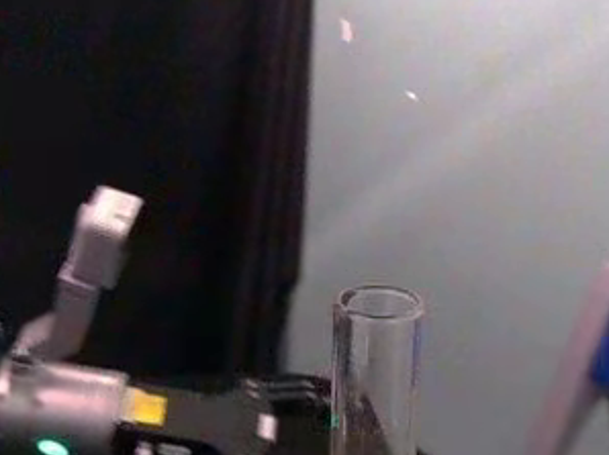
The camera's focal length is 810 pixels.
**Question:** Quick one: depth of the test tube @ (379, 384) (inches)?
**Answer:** 5.5 inches

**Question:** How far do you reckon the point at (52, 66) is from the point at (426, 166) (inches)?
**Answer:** 19.4 inches

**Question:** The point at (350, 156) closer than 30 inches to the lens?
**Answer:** no

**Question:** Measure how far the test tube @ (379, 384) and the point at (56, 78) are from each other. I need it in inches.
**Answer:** 38.2 inches

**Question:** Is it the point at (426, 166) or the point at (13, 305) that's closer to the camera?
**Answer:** the point at (426, 166)

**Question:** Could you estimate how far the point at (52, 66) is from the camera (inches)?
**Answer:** 40.3 inches

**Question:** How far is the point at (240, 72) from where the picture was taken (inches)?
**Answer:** 44.3 inches

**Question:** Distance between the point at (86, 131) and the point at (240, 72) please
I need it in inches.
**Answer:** 8.8 inches

